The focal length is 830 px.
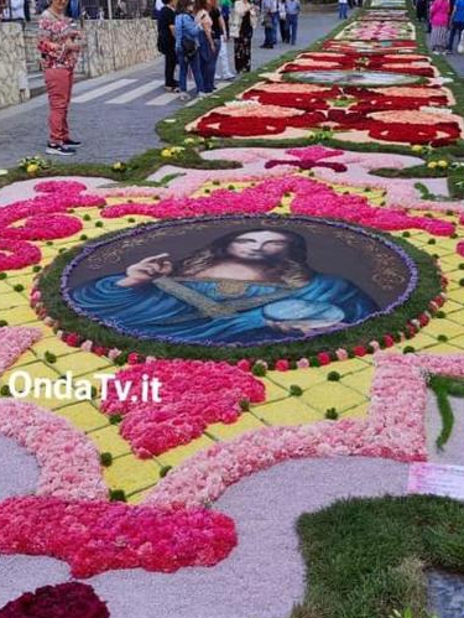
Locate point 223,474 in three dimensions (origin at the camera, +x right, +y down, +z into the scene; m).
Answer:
(-0.03, 0.73, 3.70)

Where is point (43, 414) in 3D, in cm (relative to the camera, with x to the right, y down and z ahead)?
(-93, 52, 426)

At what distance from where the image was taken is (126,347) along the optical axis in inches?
193

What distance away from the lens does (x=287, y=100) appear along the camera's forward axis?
1453 cm

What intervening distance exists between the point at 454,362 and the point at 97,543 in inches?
93.3

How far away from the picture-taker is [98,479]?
3689 mm

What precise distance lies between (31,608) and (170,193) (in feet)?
19.3

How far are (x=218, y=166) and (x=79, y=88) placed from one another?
9421 millimetres

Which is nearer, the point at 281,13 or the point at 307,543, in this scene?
the point at 307,543

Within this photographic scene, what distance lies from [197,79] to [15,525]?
13.3 m

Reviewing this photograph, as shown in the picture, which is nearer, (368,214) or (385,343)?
(385,343)

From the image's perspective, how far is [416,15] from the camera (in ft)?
132

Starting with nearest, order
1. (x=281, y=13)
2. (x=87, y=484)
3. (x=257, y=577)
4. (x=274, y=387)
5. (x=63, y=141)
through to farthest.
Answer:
(x=257, y=577)
(x=87, y=484)
(x=274, y=387)
(x=63, y=141)
(x=281, y=13)

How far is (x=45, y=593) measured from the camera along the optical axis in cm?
300

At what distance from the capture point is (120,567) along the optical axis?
3.17 metres

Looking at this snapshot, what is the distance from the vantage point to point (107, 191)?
27.9ft

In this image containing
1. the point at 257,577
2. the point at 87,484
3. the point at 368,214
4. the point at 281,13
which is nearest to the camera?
the point at 257,577

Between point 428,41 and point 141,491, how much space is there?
89.4ft

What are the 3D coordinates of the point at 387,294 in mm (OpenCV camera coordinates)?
(1056, -101, 5556)

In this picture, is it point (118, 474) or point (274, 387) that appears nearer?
point (118, 474)

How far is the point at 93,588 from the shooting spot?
10.0 feet

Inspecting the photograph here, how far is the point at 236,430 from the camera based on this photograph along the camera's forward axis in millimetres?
4123

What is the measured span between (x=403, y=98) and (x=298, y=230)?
29.9 feet
